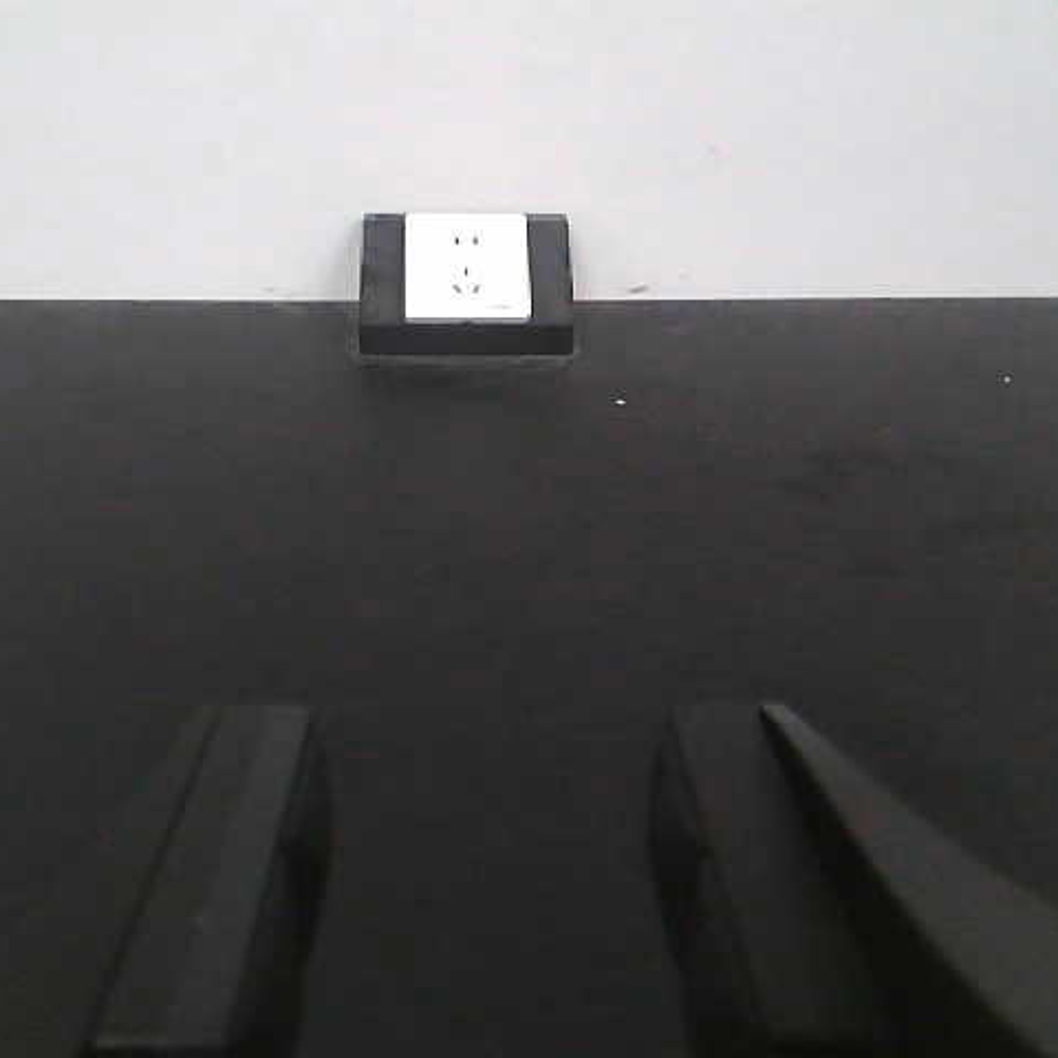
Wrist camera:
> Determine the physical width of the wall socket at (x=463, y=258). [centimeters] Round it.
about 8 cm
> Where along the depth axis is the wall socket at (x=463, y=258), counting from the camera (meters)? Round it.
about 0.75 m
